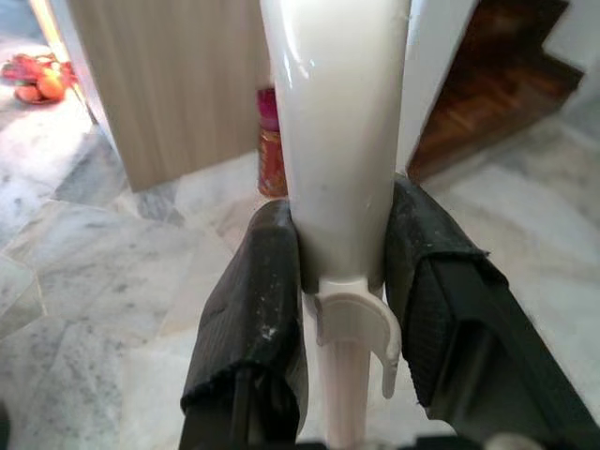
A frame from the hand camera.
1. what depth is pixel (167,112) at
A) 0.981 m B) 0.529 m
A) 0.981 m
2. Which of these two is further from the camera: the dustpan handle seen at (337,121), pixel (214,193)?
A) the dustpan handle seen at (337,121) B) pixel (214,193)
B) pixel (214,193)
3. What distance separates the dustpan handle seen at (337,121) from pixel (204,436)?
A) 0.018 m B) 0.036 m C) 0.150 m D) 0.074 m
D) 0.074 m
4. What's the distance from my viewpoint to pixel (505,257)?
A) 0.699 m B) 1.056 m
B) 1.056 m
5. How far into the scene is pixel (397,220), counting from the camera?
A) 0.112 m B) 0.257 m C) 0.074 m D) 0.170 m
C) 0.074 m
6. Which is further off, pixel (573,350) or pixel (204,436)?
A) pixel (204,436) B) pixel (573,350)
B) pixel (573,350)
